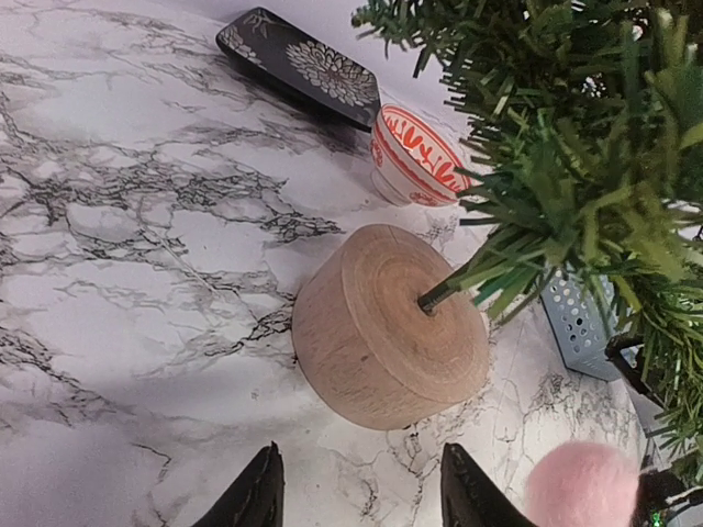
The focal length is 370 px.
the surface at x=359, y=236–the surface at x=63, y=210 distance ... 156 millimeters
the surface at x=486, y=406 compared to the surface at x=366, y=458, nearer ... The surface at x=366, y=458
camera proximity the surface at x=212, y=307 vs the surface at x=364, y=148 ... The surface at x=212, y=307
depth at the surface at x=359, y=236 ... 190 millimeters
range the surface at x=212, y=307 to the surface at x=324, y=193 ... 143 millimeters
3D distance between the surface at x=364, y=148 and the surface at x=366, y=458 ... 298 millimeters
